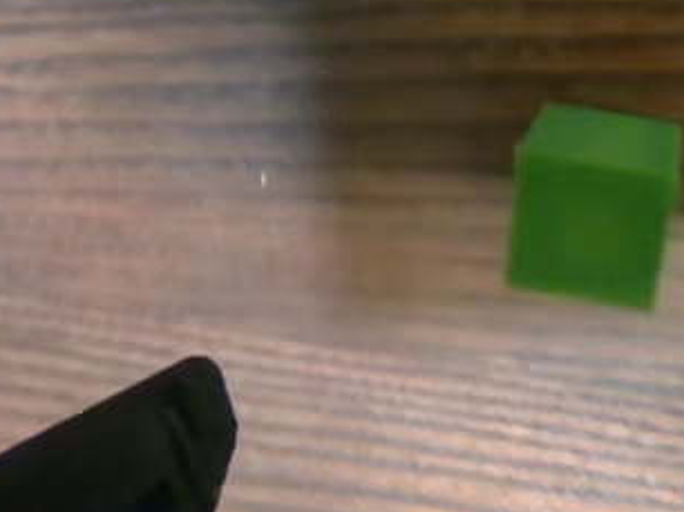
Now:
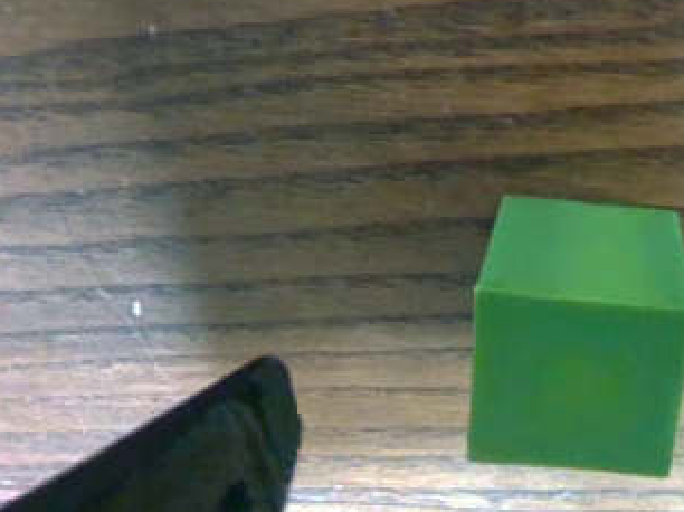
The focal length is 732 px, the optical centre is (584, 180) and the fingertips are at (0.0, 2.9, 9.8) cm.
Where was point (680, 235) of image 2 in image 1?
[678, 138]
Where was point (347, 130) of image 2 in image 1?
[434, 45]
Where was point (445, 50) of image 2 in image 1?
out of view
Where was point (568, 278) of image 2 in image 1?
[584, 149]
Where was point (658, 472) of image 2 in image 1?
[645, 308]
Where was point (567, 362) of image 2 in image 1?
[579, 209]
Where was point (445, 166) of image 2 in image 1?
[504, 77]
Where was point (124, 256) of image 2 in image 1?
[259, 136]
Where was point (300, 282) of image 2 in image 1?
[389, 165]
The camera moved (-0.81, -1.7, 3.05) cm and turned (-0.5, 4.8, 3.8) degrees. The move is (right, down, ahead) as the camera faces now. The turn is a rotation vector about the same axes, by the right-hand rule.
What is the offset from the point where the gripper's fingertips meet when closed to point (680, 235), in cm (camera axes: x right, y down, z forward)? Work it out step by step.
In image 1: (678, 138)
Lens distortion: small
With the camera's turn undone = (678, 138) rotated by (0.5, -4.8, -3.8) degrees = (613, 128)
Disparity in y = 128 − 235 = -107 px
Pixels from centre = 128 − 180 = -52 px
Depth = (focal length × move down − pixels from centre × move ahead) ÷ disparity = (732 × (-1.7) − (-52) × 3.05) ÷ (-107) = (-1244.4 − (-158.6)) ÷ (-107) = -1085.8 ÷ (-107) = 10.1 cm
Right of the camera = (x − centre x) × depth ÷ focal length = (680 − 584) × 10.1 ÷ 732 = 1.3 cm
Down from the camera = (y − centre y) × depth ÷ focal length = (235 − 180) × 10.1 ÷ 732 = 0.8 cm
From the fingertips = (right, down, depth) − fingertips = (1.3, 0.8, 10.1) − (0.0, 2.9, 9.8) = (1.3, -2.1, 0.3) cm
Between the fingers? no
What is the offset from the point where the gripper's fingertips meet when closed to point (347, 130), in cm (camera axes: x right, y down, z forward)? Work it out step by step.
In image 1: (434, 45)
Lens distortion: small
With the camera's turn undone = (434, 45) rotated by (0.5, -4.8, -3.8) degrees = (359, 48)
Disparity in y = 48 − 130 = -82 px
Pixels from centre = 48 − 180 = -132 px
Depth = (focal length × move down − pixels from centre × move ahead) ÷ disparity = (732 × (-1.7) − (-132) × 3.05) ÷ (-82) = (-1244.4 − (-402.6)) ÷ (-82) = -841.8 ÷ (-82) = 10.3 cm
Right of the camera = (x − centre x) × depth ÷ focal length = (347 − 584) × 10.3 ÷ 732 = -3.3 cm
Down from the camera = (y − centre y) × depth ÷ focal length = (130 − 180) × 10.3 ÷ 732 = -0.7 cm
From the fingertips = (right, down, depth) − fingertips = (-3.3, -0.7, 10.3) − (0.0, 2.9, 9.8) = (-3.3, -3.6, 0.5) cm
Between the fingers? no
